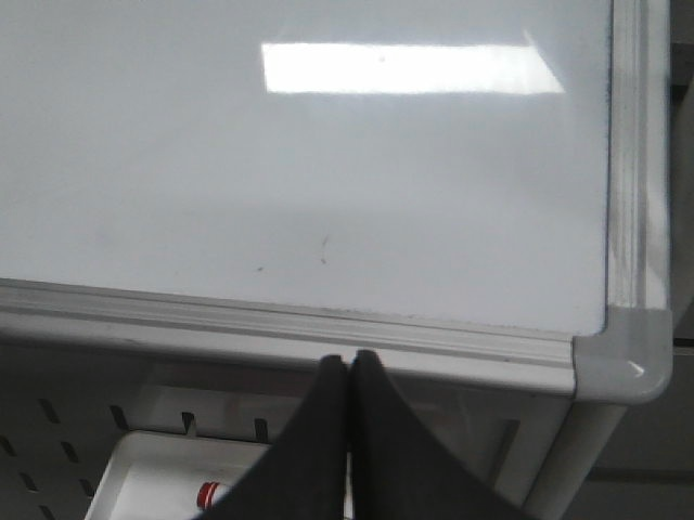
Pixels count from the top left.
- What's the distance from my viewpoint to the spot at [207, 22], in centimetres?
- 20.4 cm
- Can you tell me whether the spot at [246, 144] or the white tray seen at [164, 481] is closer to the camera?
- the spot at [246, 144]
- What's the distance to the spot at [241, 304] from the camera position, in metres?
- 0.185 m
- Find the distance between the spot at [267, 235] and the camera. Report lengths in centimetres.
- 19.1 cm
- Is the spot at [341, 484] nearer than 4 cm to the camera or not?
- no
